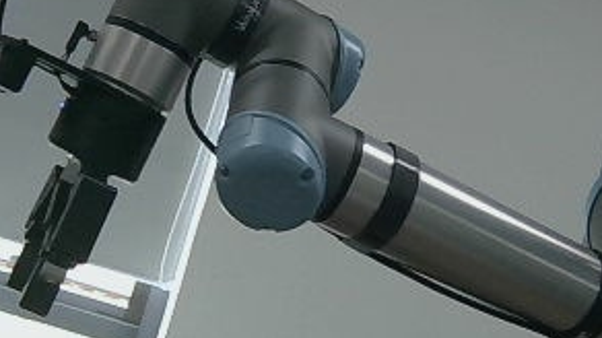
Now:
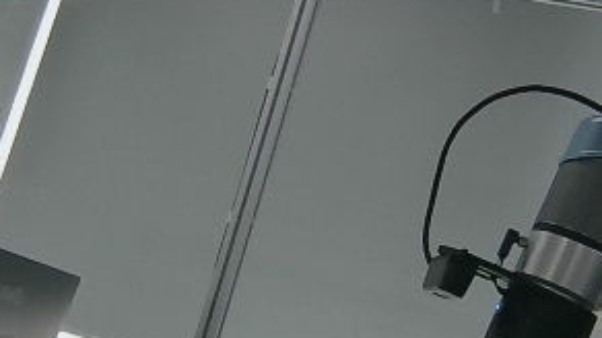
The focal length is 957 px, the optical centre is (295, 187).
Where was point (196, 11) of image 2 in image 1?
out of view
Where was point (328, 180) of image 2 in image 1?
out of view
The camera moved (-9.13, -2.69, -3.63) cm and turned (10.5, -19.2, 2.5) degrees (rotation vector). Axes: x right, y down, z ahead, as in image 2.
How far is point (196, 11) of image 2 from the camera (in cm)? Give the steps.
In image 1: out of view, so can't triangulate
Estimated depth ≈ 288.0 cm
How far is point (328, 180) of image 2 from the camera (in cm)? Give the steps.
In image 1: out of view, so can't triangulate
Estimated depth ≈ 263.7 cm
